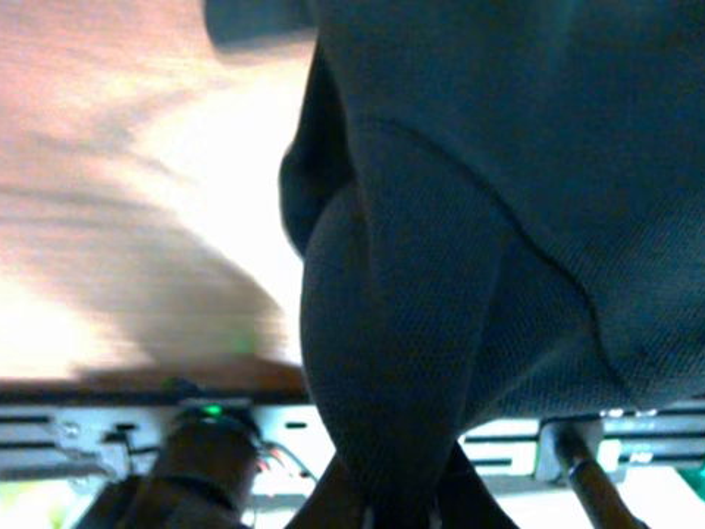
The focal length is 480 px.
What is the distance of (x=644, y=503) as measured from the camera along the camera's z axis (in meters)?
0.36

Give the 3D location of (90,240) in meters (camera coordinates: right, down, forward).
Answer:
(-0.164, -0.015, 0.317)

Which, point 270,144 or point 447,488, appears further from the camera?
point 270,144

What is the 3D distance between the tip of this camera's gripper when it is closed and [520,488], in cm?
31.2

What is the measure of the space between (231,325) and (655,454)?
1.059ft

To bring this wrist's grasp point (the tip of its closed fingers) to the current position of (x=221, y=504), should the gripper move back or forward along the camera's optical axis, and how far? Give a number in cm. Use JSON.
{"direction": "forward", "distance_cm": 20.0}

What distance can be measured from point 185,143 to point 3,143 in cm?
10.6

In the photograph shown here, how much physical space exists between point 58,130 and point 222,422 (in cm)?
20.2

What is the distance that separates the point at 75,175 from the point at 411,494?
0.31 metres

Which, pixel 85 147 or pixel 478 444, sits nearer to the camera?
pixel 85 147

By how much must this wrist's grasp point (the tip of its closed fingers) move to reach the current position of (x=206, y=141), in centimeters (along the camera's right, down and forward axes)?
(-9.5, -10.8, 20.2)

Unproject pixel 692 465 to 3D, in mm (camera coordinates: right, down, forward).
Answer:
(258, 153, 335)

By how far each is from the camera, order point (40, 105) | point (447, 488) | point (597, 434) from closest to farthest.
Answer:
1. point (447, 488)
2. point (40, 105)
3. point (597, 434)

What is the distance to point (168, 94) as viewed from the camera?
0.950 feet

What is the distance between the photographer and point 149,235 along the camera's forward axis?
0.32 m

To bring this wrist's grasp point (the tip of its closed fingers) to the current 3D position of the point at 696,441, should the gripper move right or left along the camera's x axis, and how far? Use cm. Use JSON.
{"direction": "right", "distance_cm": 24.8}

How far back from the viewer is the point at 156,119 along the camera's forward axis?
294 mm

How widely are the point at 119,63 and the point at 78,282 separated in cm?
14.0

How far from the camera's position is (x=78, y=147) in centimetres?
30.0

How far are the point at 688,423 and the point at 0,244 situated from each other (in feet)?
1.58

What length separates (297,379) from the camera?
0.34 meters

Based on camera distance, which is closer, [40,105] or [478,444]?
[40,105]

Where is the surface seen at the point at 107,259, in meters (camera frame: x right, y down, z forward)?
(-0.155, -0.003, 0.320)

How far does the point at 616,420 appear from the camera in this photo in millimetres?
324

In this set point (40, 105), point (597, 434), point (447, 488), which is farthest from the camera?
point (597, 434)

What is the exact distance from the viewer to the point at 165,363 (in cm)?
34.0

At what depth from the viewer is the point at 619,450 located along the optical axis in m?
0.33
